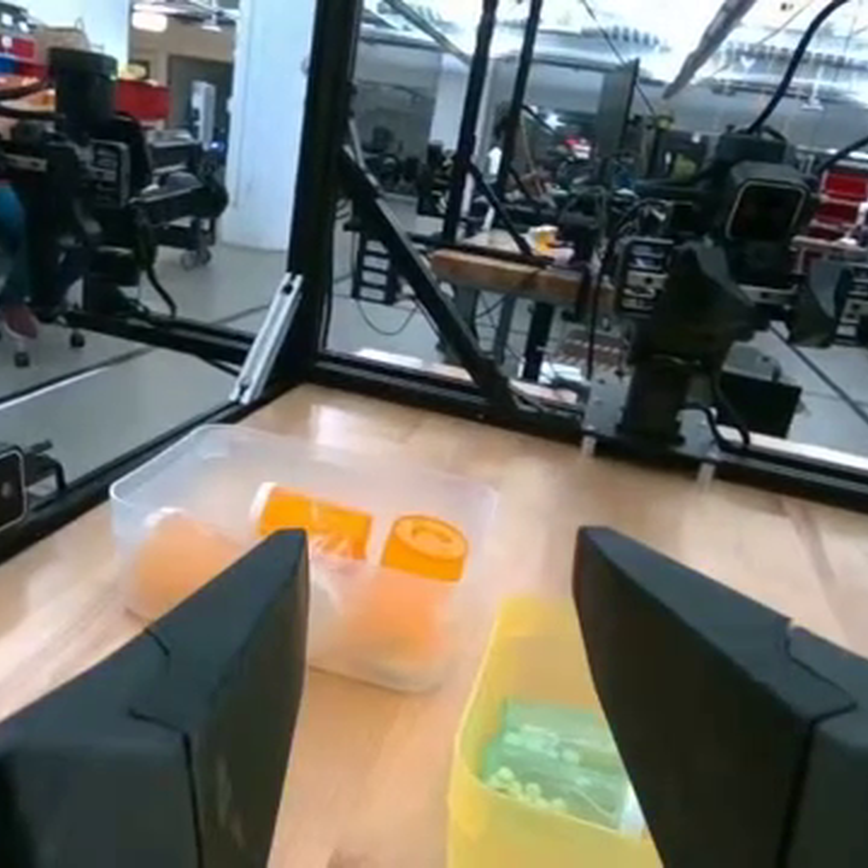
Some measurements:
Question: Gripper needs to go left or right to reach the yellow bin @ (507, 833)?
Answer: right

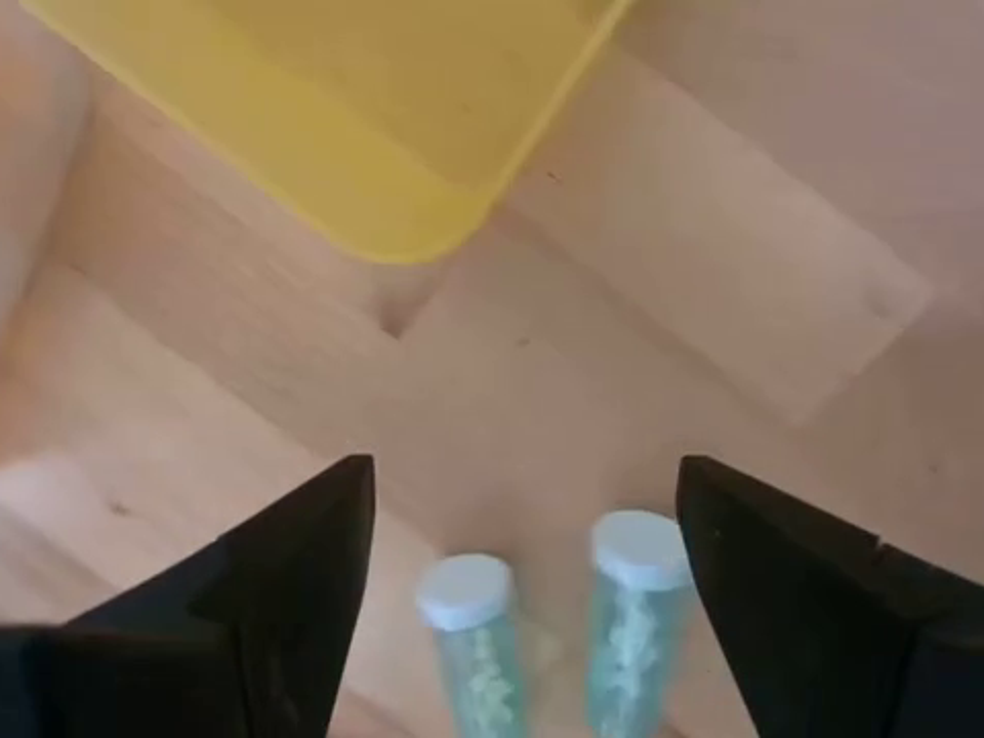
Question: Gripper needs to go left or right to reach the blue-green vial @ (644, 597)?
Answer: right

